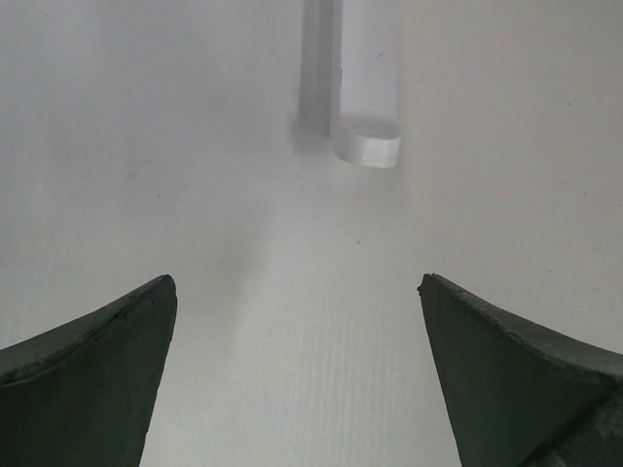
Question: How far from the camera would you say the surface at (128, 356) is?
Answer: 107 mm

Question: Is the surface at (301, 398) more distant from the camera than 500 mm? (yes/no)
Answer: no

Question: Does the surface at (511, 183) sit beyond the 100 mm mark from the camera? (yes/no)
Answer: yes

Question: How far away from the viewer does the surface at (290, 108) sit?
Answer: 220 mm

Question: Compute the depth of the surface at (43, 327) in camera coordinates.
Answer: 182 mm

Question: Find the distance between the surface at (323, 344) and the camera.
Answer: 207 mm

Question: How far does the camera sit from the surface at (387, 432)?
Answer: 207 mm

